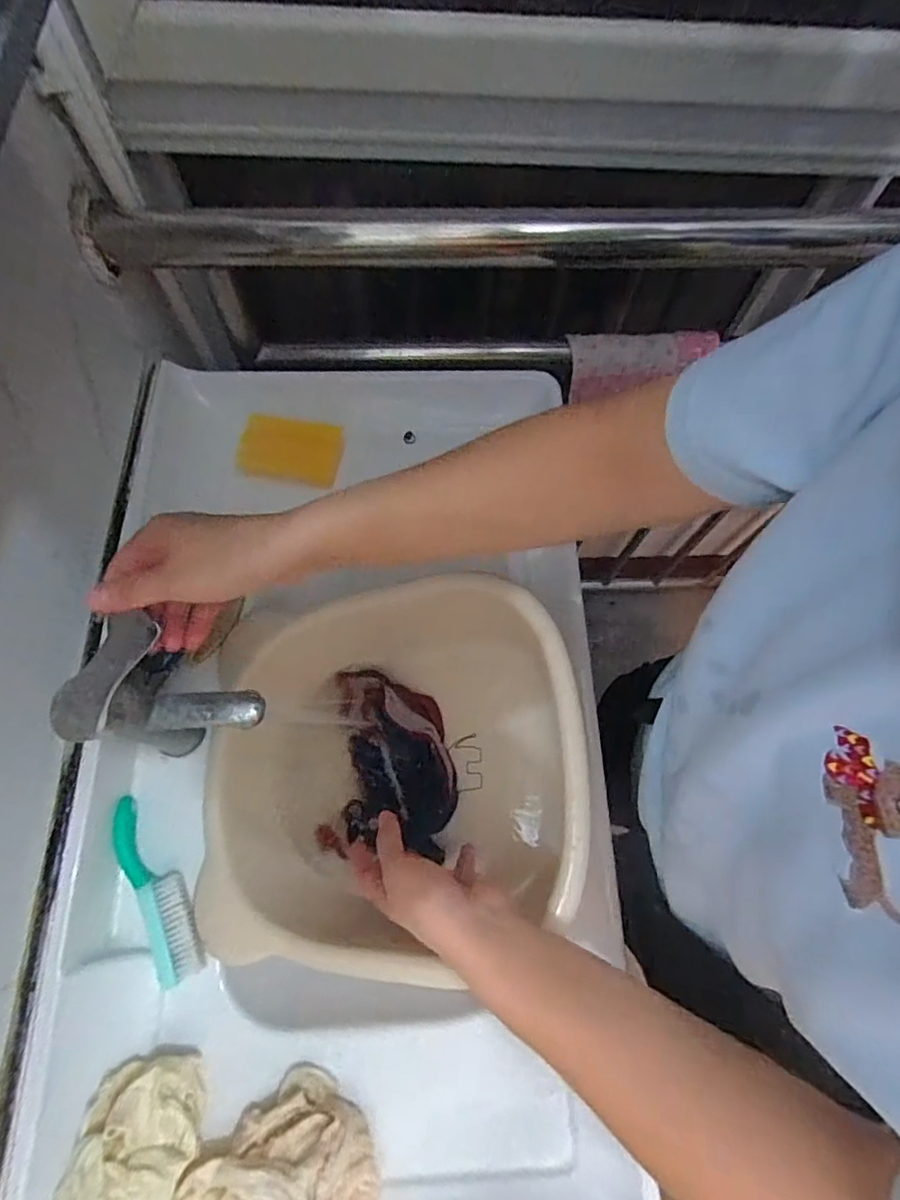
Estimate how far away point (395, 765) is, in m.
0.559
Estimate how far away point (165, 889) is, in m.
0.480
